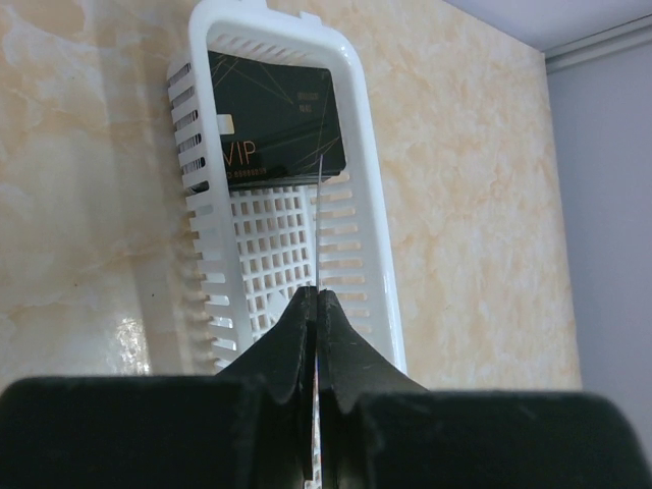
| the point at <203, 279> vs the point at <352, 371> nearer | The point at <352, 371> |
| closer one (the point at <162, 164>, the point at <478, 357>) | The point at <162, 164> |
| the point at <324, 364> depth estimate | 3.3 inches |
| the point at <633, 169> depth estimate | 24.2 inches |
| Euclidean distance the point at <478, 357> to the point at <221, 72> | 13.4 inches |
| estimated depth of the point at <221, 72> | 7.4 inches |
